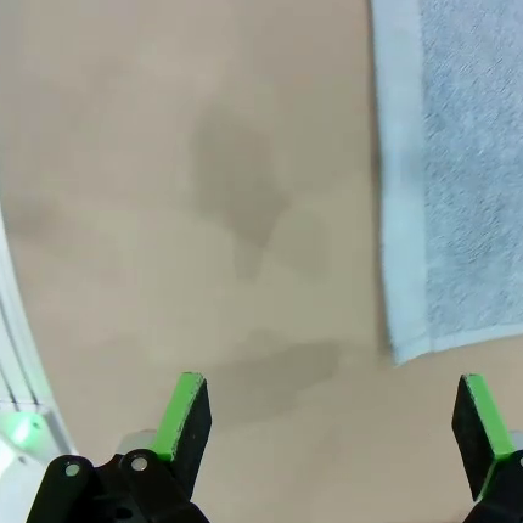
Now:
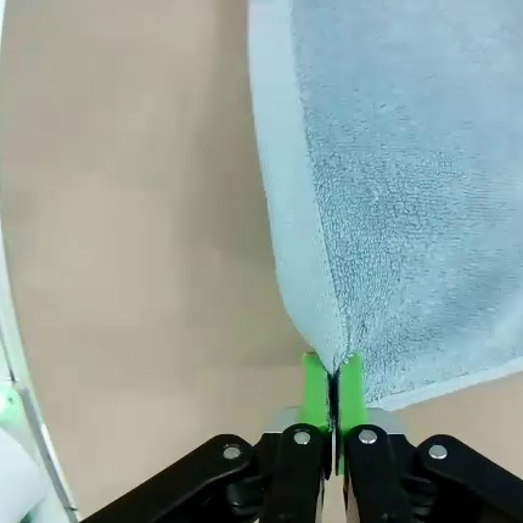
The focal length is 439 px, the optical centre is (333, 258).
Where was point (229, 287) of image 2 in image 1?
[292, 282]
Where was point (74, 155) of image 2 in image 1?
[86, 138]
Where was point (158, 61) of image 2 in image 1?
[184, 14]
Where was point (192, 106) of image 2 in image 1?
[232, 64]
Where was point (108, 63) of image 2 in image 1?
[121, 23]
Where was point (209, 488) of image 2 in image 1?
on the gripper
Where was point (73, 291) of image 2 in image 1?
[99, 305]
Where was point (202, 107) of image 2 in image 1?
[244, 65]
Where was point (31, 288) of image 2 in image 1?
[46, 307]
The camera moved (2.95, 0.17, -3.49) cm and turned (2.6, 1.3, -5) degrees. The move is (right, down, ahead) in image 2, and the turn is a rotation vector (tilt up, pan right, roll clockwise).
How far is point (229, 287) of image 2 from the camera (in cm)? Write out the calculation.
Same point in image 1: (292, 282)
Lens distortion: small
Corrected for the turn = (292, 282) rotated by (-2.6, -1.3, 5) degrees = (279, 298)
Shift in x = 279 − 229 = 50 px
Pixels from centre = 279 − 333 = -54 px
Depth = (focal length × move right − pixels from centre × move ahead) ÷ shift = (439 × 2.95 − (-54) × (-3.49)) ÷ 50 = (1295.05 − 188.46) ÷ 50 = 1106.59 ÷ 50 = 22.1 cm
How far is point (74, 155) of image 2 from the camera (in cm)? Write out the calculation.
Same point in image 1: (86, 138)
Lens distortion: too large to triangulate
Depth by eye ≈ 18.5 cm
